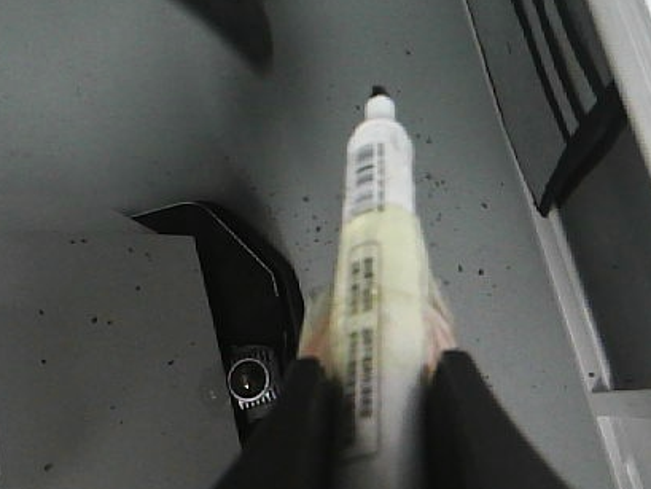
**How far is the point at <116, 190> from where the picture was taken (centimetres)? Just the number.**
117.8

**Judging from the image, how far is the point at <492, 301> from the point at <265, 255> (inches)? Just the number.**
12.5

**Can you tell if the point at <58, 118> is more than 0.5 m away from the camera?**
yes

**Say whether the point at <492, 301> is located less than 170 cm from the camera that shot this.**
yes

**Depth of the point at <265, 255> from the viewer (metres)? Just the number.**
1.048

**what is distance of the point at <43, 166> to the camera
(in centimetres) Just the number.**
119.7

